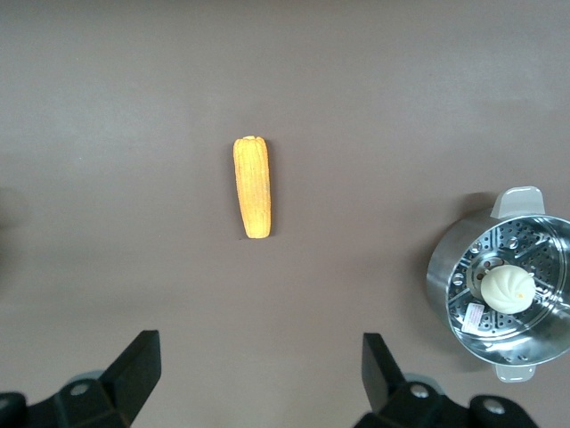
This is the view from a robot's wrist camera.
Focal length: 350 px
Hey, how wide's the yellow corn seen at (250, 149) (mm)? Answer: 48 mm
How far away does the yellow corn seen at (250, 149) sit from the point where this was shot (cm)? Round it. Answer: 50 cm
